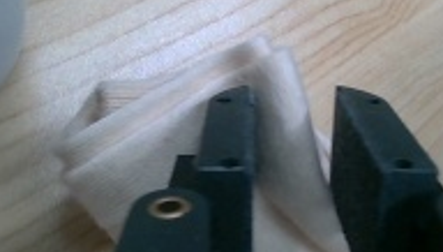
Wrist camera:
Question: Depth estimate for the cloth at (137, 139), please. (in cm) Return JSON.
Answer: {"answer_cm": 9.6}

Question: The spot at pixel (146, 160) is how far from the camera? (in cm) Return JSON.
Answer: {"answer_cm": 9.6}

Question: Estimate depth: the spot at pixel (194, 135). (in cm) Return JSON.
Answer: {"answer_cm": 9.8}

